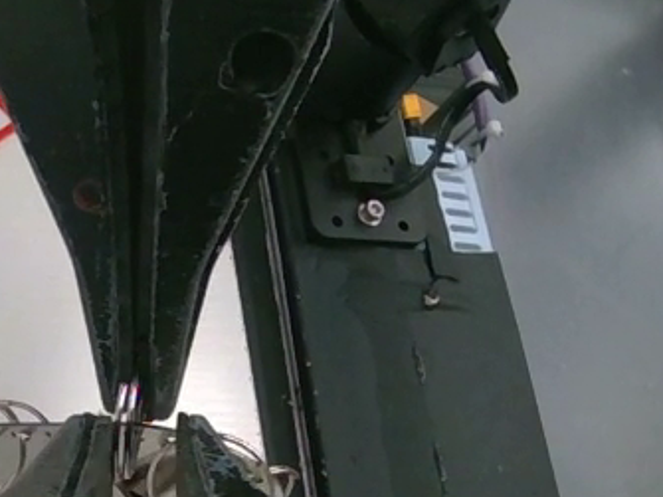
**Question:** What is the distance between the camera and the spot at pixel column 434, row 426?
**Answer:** approximately 17.2 inches

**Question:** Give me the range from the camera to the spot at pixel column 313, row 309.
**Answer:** approximately 17.1 inches

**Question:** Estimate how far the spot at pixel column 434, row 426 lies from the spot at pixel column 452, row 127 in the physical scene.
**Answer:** approximately 6.4 inches

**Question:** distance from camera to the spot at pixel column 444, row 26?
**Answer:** approximately 17.1 inches

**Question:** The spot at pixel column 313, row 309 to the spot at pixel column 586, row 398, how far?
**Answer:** approximately 6.4 inches

